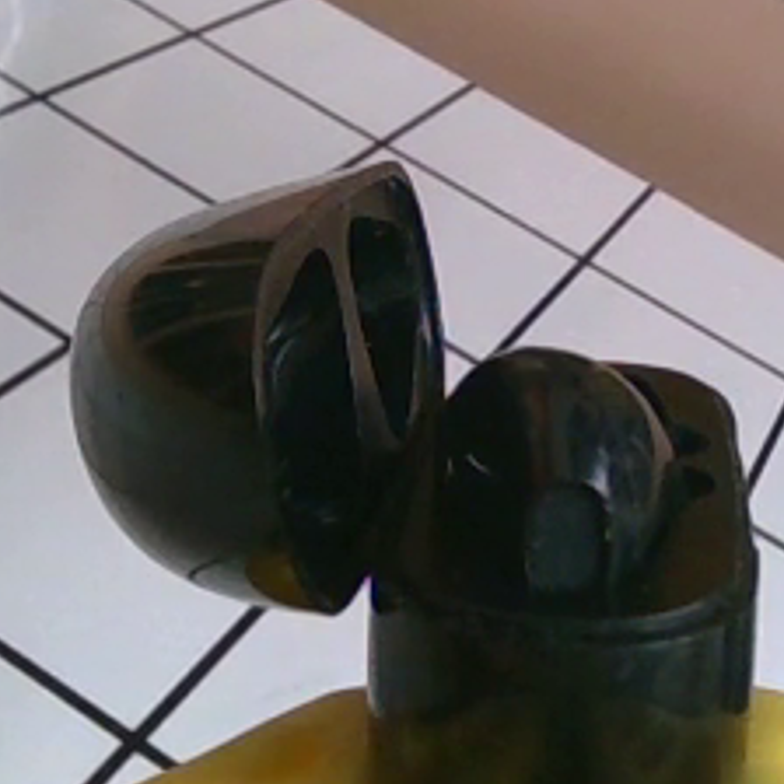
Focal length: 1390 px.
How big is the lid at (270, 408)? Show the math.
Actual size ~ 2.3 cm
Endpoints: (220, 207), (321, 611)
Size in the image = sqrt((321 - 220)**2 + (611 - 207)**2) = 416 px
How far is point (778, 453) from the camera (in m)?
0.512
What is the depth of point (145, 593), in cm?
35.8
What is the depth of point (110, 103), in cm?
53.7
